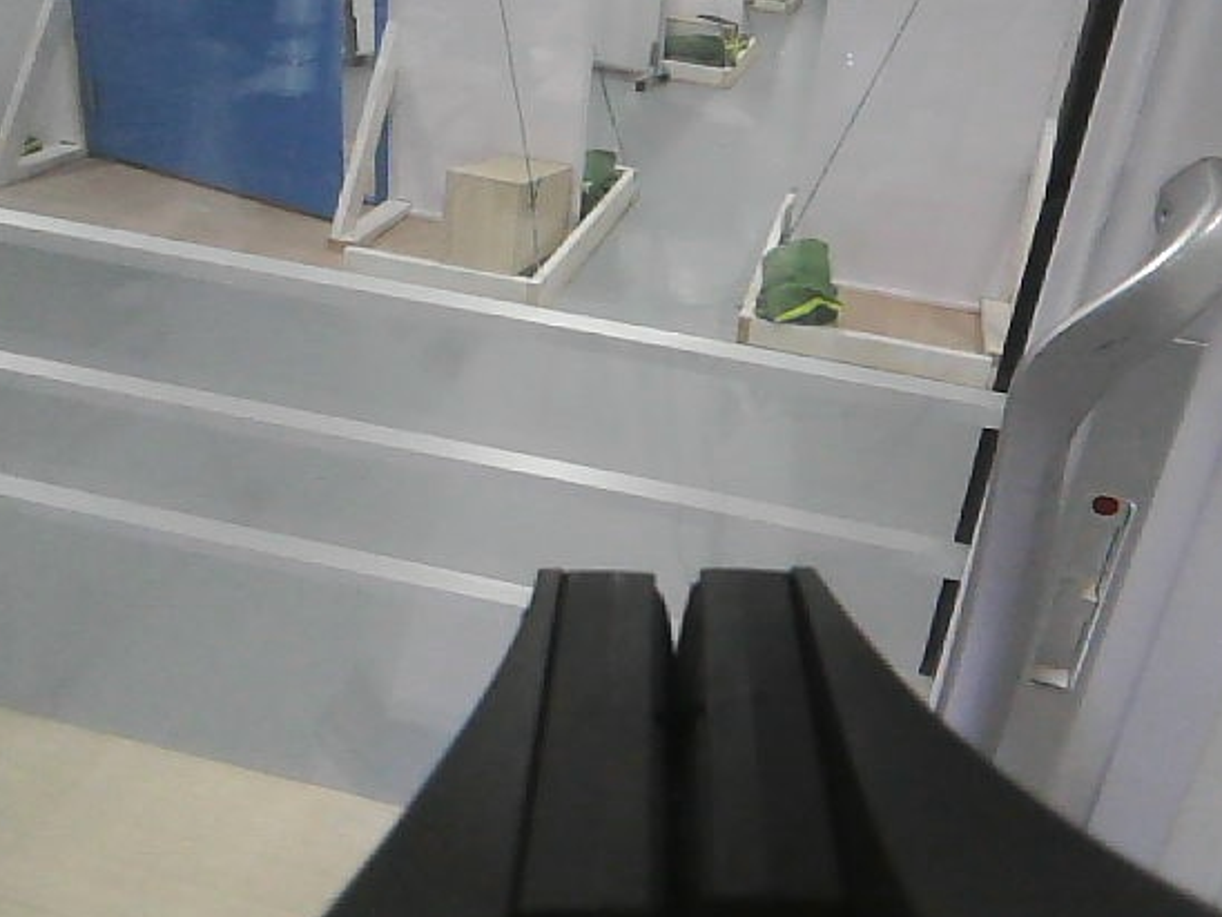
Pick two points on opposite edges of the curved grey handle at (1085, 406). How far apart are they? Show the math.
Actual span ≈ 20.0 cm
Endpoints: (941, 681), (1215, 160)
Apparent span = √((1215 - 941)² + (681 - 160)²) = 589 px
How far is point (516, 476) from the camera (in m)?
0.464
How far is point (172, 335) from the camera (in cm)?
47.2
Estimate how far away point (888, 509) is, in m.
0.440
